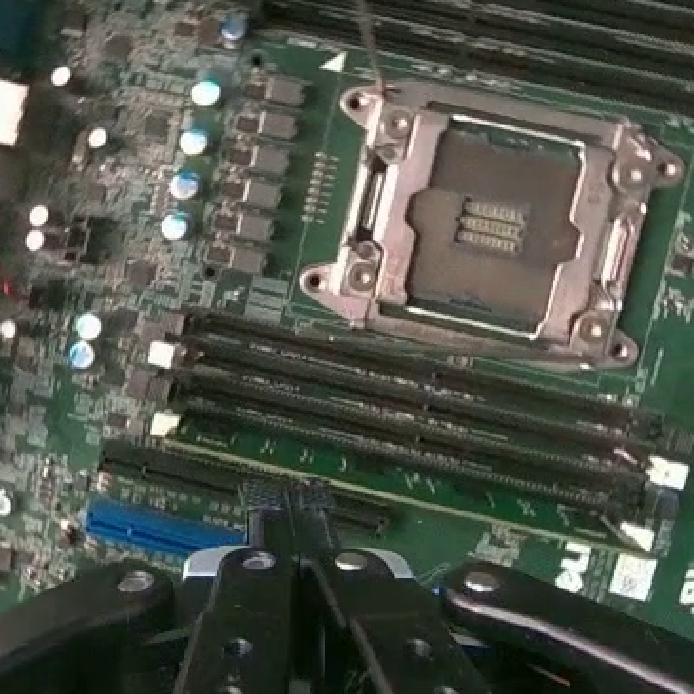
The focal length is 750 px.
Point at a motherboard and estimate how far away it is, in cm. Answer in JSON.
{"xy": [442, 210], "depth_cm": 22.4}
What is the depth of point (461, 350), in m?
0.23
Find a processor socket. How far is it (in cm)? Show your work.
Location: (497, 210)
Edge pixels: (354, 194), (632, 257)
Size in the image = sqrt((632 - 354)**2 + (257 - 194)**2) = 285 px
True size ~ 8.4 cm
Depth = focal length * true size / size in the image = 750 * 8.4 / 285 = 22.1 cm
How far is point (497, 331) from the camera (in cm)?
22.5
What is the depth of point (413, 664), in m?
0.08
